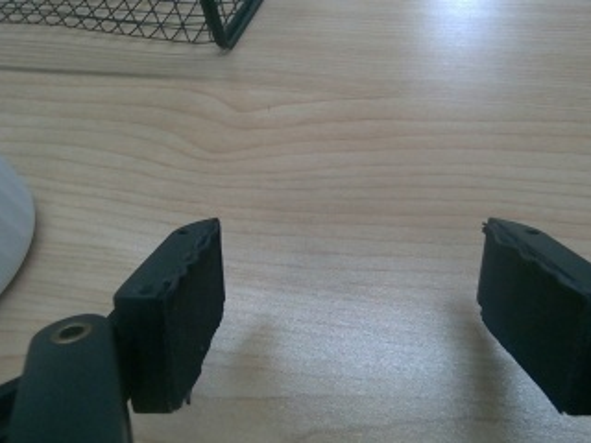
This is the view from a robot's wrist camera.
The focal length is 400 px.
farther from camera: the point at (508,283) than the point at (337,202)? No
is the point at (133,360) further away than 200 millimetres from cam No
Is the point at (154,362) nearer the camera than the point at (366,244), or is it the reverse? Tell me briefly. The point at (154,362).
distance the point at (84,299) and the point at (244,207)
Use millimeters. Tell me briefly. Just about 59 millimetres.
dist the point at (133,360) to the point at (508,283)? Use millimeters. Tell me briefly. It's about 71 millimetres.
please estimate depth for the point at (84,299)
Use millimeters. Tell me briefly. It's 130 millimetres away.
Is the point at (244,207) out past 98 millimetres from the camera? Yes
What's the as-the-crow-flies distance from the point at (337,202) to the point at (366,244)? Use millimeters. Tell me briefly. It comes to 20 millimetres.
